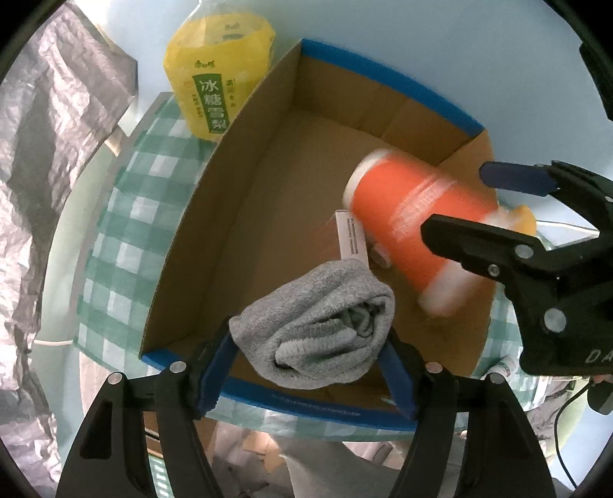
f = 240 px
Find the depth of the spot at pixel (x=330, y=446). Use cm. 32.9 cm.
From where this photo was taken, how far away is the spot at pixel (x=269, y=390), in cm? 12.4 cm.
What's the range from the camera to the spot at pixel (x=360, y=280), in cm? 9.1 cm.
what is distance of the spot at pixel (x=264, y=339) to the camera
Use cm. 8.9 cm.
